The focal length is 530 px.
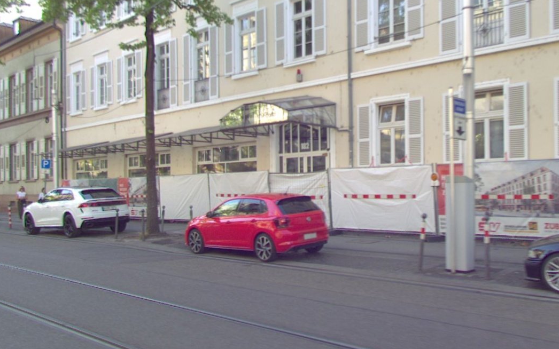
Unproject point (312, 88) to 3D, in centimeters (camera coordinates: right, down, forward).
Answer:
(114, -279, 1784)

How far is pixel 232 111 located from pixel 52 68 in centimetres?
1738

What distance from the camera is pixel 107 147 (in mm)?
25062

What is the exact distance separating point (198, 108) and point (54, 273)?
12686mm

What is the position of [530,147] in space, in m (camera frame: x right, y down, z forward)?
(6.17, -0.64, 12.78)

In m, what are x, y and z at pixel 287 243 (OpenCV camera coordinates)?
(0.17, 1.43, 11.30)

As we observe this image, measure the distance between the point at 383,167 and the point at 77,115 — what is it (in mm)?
20039

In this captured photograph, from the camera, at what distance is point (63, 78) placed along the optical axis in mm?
31445

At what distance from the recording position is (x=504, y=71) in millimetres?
13284

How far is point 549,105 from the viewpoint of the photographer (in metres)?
12.5

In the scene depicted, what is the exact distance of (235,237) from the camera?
12268 millimetres

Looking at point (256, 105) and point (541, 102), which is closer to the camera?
point (541, 102)

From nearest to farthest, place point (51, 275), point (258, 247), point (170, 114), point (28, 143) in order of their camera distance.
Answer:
point (51, 275)
point (258, 247)
point (170, 114)
point (28, 143)

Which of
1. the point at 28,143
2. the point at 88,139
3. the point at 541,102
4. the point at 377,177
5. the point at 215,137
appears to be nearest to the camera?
the point at 541,102

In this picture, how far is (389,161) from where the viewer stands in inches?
715

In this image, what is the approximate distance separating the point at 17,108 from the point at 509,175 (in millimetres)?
32919

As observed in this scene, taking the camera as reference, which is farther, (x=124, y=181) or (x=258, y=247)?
(x=124, y=181)

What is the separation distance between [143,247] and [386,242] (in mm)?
6855

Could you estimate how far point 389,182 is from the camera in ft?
48.1

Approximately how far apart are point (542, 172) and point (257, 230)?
21.6ft

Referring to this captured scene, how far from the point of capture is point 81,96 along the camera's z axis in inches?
1171

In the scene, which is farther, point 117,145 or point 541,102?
point 117,145

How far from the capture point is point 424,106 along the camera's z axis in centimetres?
1488
